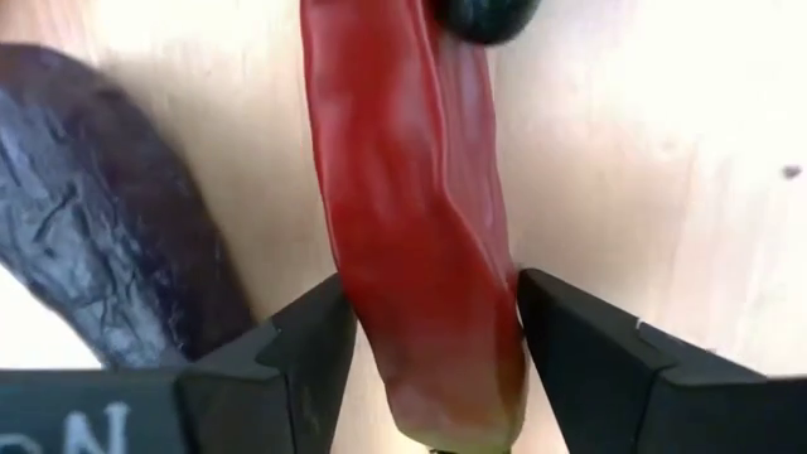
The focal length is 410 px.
**Estimate the straight-line distance from the gripper tips to the red chili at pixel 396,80. (in inches) Digits only.**
2.3

**To reach the eggplant at pixel 114,250, how far do I go left or right, up or down, forward or back? (in inches)**
left by 3.0, then up by 0.7, then back by 0.5

